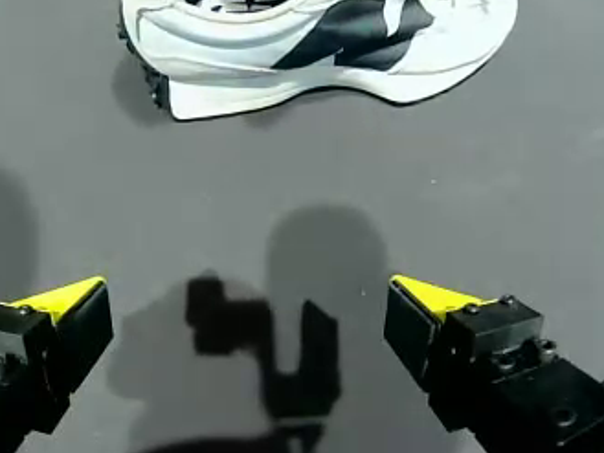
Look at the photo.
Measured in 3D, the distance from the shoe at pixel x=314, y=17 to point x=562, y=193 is 24 cm.
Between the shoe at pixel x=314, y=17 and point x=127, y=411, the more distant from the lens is point x=127, y=411.
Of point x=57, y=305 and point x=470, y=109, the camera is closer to point x=57, y=305.
